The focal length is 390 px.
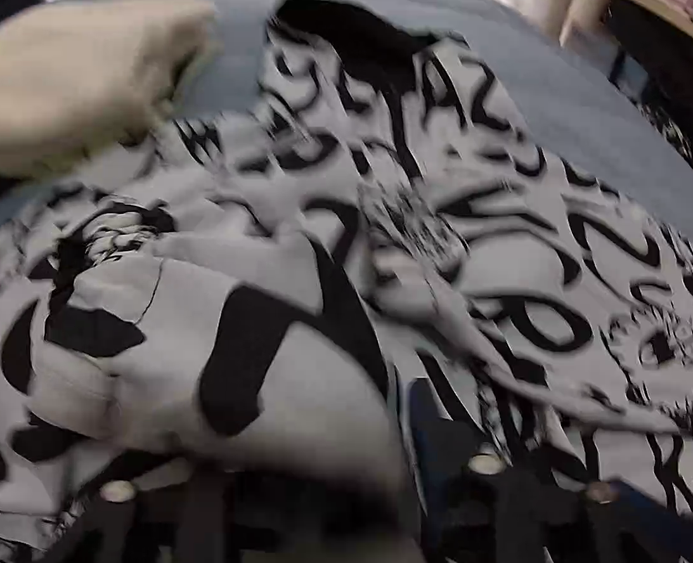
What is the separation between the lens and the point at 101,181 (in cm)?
23.8

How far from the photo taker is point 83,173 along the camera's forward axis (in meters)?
0.239

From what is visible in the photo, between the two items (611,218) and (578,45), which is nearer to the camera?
(611,218)

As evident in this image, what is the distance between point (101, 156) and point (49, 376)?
23.5 centimetres

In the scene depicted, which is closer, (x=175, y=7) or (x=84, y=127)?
(x=84, y=127)

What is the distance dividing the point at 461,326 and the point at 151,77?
29.1 cm

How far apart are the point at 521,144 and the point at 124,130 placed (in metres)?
0.359

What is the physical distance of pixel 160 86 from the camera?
0.897 feet

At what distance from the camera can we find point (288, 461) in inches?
3.45

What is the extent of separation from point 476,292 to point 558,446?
0.340 feet

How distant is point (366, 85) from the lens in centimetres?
35.0

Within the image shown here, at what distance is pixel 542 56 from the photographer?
23.61 inches

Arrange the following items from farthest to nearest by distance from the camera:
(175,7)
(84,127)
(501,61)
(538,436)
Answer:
(501,61) → (175,7) → (84,127) → (538,436)

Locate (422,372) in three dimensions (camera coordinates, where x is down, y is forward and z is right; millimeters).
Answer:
(46, 191, 38)

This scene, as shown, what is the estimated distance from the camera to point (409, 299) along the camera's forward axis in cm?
19.3

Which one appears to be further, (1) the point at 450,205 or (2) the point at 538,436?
(1) the point at 450,205

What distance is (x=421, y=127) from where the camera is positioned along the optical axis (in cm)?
33.5

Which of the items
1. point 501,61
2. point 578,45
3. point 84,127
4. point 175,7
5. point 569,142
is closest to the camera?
point 84,127

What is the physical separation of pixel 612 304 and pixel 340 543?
0.804 ft

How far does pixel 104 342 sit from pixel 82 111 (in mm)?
236

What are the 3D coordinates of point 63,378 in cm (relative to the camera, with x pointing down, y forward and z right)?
(2.5, 8.2, -7.6)

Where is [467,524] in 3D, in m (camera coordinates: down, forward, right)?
(0.048, 0.063, 0.024)

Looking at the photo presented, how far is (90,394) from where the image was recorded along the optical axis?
8.4 centimetres
